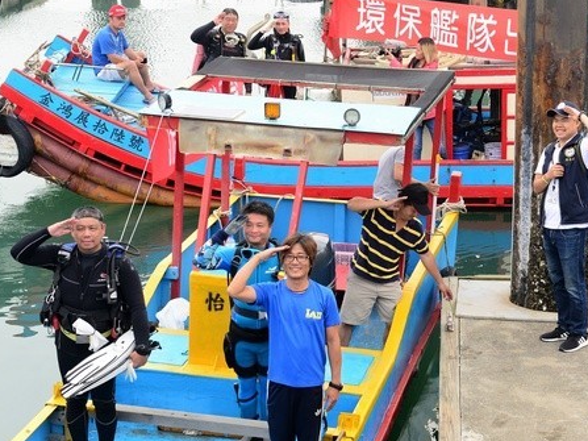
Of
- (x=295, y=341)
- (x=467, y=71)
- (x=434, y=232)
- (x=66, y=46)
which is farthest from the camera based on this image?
(x=66, y=46)

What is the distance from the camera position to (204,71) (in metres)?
10.0

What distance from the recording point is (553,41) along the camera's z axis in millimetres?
8556

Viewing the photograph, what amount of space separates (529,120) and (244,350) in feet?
8.73

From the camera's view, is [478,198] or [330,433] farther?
[478,198]

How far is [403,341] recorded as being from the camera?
8.71 metres

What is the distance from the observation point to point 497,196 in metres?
13.9

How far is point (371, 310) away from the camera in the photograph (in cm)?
877

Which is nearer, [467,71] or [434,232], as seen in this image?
[434,232]

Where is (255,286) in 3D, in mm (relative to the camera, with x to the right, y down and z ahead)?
(-191, 329, 6635)

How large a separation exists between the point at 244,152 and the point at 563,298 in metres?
2.19

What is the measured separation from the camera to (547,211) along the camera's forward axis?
8.12 meters

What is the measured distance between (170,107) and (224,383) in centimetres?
181

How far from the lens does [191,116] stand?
8.41 metres

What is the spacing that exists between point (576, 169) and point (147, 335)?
9.17ft

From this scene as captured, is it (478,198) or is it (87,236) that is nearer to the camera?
(87,236)

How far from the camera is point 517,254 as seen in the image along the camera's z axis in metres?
9.01

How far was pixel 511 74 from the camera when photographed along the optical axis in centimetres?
1345

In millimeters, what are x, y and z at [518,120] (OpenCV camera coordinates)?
(1497, -665, 8809)

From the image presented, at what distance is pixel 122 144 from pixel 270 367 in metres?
7.75

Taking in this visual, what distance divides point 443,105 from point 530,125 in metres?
2.05

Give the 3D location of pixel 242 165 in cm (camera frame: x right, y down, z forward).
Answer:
(-45, -48, 1160)

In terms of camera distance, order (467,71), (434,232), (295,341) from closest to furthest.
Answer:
(295,341) → (434,232) → (467,71)
